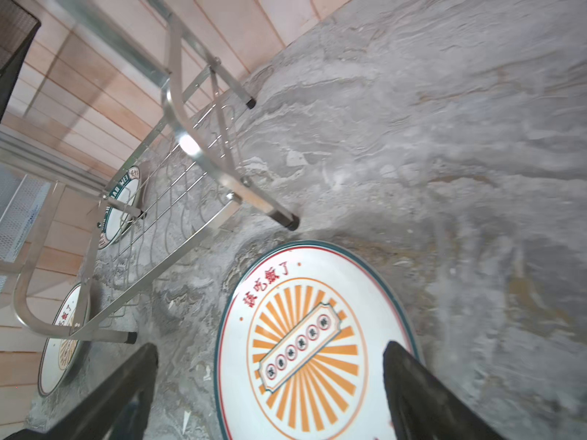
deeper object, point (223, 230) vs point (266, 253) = point (223, 230)
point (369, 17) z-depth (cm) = 31
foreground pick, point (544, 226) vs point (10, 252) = point (544, 226)
